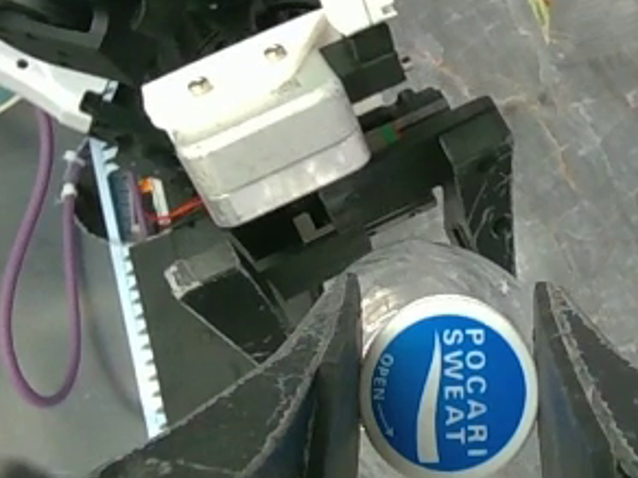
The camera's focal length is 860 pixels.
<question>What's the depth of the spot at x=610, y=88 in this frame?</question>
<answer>~57.4 centimeters</answer>
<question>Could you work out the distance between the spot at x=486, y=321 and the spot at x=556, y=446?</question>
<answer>~4.7 centimeters</answer>
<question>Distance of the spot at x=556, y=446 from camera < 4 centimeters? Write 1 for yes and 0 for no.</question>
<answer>0</answer>
